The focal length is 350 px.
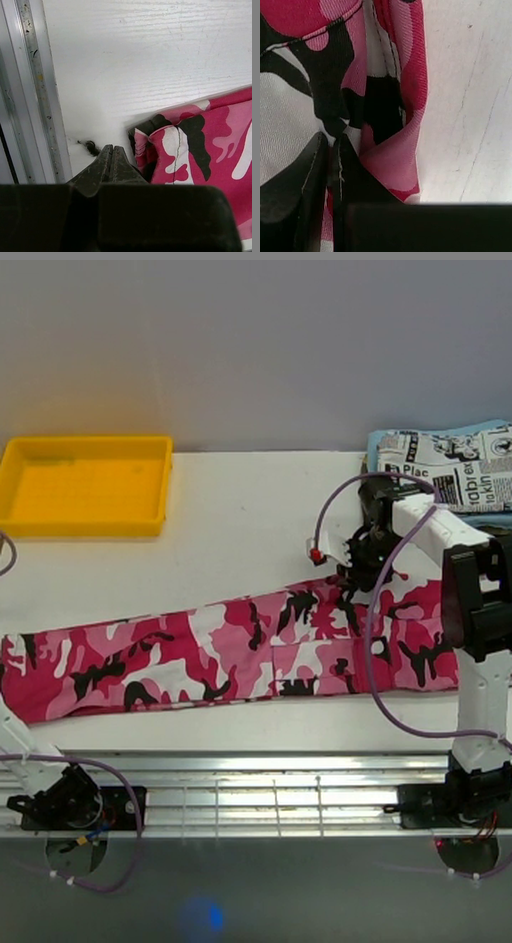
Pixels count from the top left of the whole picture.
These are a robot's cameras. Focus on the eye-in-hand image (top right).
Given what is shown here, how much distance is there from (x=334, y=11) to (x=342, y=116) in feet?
0.133

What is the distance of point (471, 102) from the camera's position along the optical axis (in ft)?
0.492

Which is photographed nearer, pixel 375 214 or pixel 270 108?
pixel 375 214

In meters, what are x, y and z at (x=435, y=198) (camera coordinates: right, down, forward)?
(0.025, 0.037, 0.183)

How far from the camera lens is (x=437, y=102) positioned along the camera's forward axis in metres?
0.148

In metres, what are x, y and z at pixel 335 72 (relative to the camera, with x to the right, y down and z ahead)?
(-0.018, -0.019, 0.123)

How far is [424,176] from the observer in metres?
0.173

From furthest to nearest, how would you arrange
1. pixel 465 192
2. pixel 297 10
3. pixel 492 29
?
pixel 465 192
pixel 492 29
pixel 297 10

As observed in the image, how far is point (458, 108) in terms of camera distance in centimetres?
15.1

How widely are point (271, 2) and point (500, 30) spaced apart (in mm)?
83

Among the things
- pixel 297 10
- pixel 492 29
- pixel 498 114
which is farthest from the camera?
pixel 498 114

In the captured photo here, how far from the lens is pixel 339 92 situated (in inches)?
5.03

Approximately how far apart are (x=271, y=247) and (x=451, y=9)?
0.345 feet

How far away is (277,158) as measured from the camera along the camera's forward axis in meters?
0.143

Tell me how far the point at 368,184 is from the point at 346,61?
5.0cm

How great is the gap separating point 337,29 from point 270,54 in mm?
27

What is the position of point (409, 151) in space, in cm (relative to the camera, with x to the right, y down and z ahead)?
(1.0, 1.1, 14.8)

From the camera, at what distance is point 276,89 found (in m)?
0.129

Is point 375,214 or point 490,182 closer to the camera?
point 375,214

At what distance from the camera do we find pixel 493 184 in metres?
0.181

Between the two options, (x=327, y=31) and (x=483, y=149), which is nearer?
(x=327, y=31)

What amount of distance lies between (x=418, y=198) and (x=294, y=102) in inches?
3.19

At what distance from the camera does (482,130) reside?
160 millimetres
